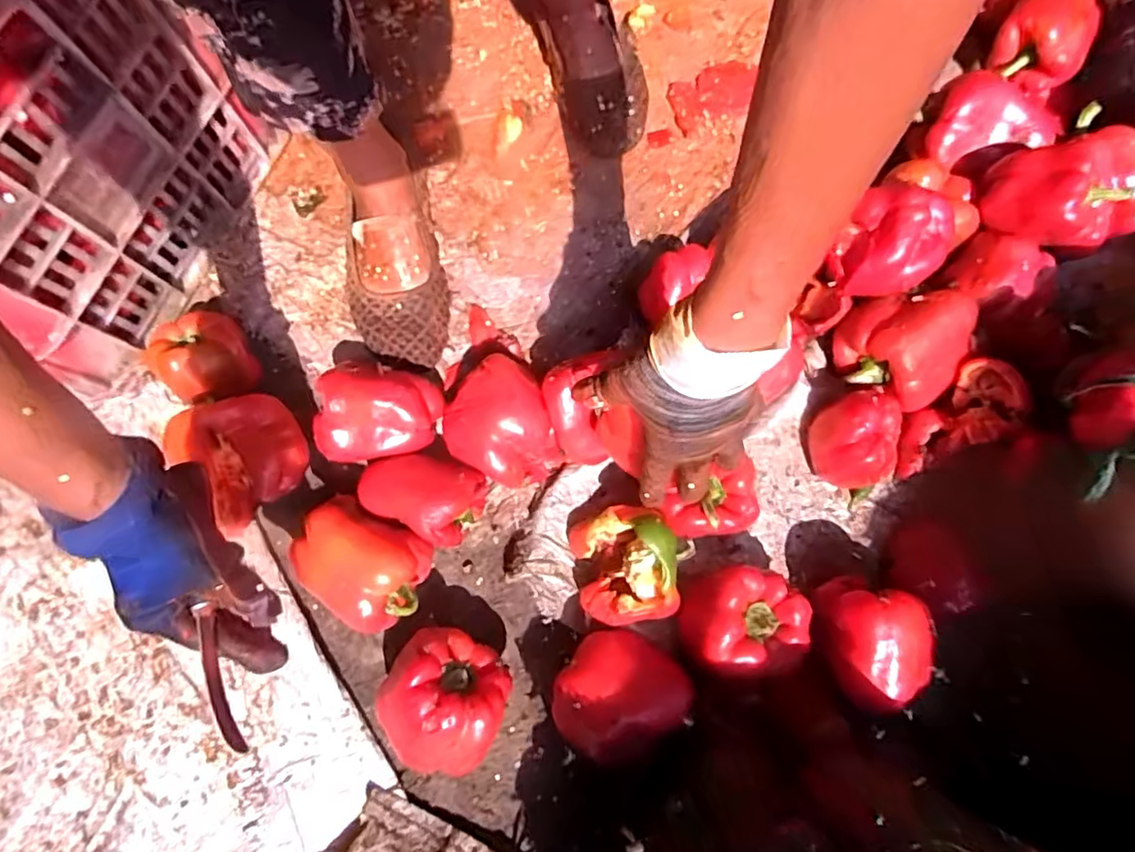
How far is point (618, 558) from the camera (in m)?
0.464
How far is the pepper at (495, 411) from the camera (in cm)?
54.5
